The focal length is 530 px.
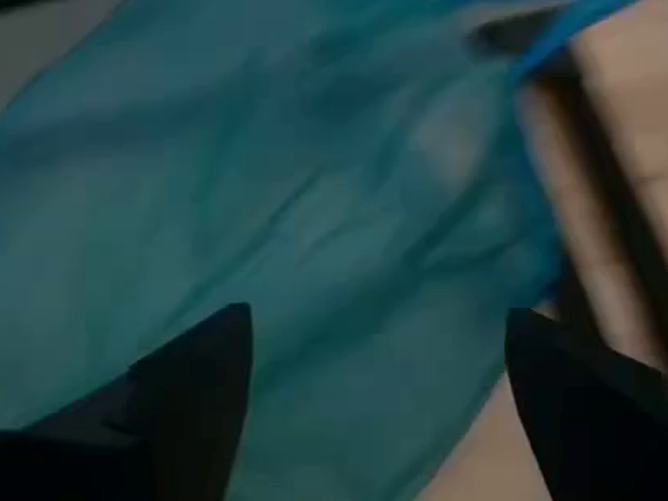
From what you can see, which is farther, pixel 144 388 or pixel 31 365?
pixel 31 365

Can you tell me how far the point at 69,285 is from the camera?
14.23 inches

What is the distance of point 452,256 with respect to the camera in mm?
308

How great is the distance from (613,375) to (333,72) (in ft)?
0.834

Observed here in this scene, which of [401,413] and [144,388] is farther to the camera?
[401,413]

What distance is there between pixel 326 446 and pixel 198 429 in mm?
264

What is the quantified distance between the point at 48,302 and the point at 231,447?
0.321 meters

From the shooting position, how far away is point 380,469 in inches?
12.51

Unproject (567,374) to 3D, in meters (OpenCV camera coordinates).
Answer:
(0.036, 0.019, 0.083)

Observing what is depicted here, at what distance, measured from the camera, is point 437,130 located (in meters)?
0.280

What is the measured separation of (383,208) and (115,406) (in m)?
0.246

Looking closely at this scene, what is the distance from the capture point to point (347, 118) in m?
0.299

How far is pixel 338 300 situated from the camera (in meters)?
0.310

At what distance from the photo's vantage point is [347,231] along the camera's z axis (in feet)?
0.992

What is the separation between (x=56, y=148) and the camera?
37.5 centimetres

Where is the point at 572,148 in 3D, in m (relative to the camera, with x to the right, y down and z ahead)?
(0.168, -0.072, 0.375)

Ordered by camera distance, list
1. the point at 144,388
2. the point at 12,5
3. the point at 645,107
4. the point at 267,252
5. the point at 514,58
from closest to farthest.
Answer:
the point at 144,388
the point at 514,58
the point at 267,252
the point at 645,107
the point at 12,5

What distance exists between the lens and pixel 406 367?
33.2 cm

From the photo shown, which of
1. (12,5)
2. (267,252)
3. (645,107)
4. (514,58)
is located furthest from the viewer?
(12,5)

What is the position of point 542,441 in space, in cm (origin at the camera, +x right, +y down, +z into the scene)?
(3.6, 3.3, 9.2)

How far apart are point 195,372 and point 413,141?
0.763ft

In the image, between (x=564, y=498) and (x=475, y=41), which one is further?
(x=475, y=41)

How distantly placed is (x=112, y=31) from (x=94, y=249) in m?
0.149
